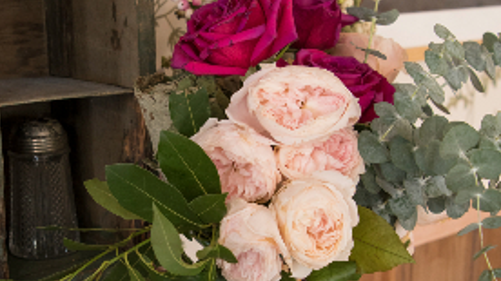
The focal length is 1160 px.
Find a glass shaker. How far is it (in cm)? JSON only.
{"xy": [40, 191], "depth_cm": 99.9}
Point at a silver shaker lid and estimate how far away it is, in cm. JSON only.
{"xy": [39, 136], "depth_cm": 99.1}
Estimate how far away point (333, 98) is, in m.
0.813
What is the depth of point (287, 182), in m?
0.828
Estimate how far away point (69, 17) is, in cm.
104.9
